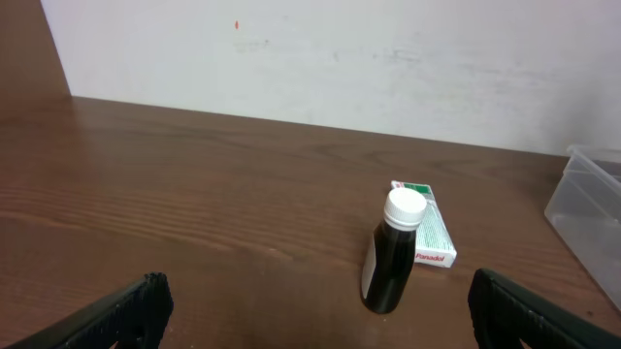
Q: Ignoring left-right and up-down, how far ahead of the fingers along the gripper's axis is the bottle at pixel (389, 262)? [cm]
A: ~12.3 cm
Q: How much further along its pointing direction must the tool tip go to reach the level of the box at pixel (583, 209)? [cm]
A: ~24.1 cm
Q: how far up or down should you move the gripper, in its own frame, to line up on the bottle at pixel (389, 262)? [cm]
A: Down 9.9 cm
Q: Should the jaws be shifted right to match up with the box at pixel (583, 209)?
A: Yes
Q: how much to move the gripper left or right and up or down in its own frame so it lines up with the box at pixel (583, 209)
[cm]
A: Right 31.7 cm and down 12.5 cm
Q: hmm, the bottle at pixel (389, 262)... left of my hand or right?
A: Right
